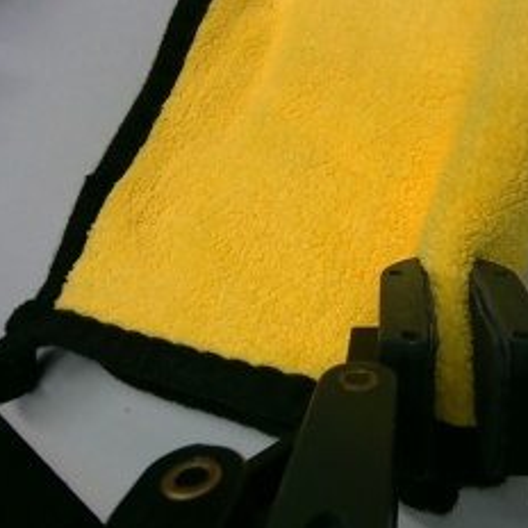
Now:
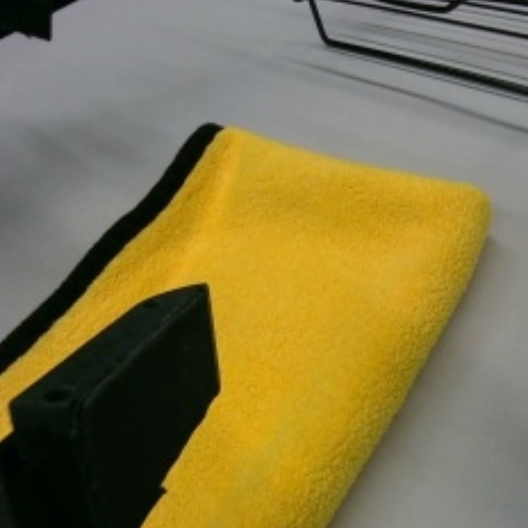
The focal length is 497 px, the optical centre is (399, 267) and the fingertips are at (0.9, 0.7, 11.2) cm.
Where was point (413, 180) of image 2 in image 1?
out of view
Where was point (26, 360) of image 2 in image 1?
[148, 149]
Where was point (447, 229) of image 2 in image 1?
out of view
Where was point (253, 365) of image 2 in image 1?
[418, 78]
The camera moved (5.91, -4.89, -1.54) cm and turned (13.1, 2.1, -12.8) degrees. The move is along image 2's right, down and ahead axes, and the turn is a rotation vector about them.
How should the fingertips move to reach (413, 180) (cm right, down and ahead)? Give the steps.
Match in image 1: out of view, so can't triangulate
Depth by eye ≈ 18.9 cm
Right of the camera = (x − centre x) × depth ÷ focal length = (413 − 399) × 18.9 ÷ 497 = 0.5 cm
Down from the camera = (y − centre y) × depth ÷ focal length = (180 − 267) × 18.9 ÷ 497 = -3.3 cm
Offset = (right, down, depth) − fingertips = (0.5, -3.3, 18.9) − (0.9, 0.7, 11.2) = (-0.4, -4.0, 7.7) cm
Between the fingers? no
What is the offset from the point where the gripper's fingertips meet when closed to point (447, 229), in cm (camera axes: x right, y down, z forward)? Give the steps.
Match in image 1: out of view, so can't triangulate
Depth by eye ≈ 17.9 cm
Right of the camera = (x − centre x) × depth ÷ focal length = (447 − 399) × 17.9 ÷ 497 = 1.7 cm
Down from the camera = (y − centre y) × depth ÷ focal length = (229 − 267) × 17.9 ÷ 497 = -1.4 cm
Offset = (right, down, depth) − fingertips = (1.7, -1.4, 17.9) − (0.9, 0.7, 11.2) = (0.8, -2.1, 6.7) cm
Between the fingers? no
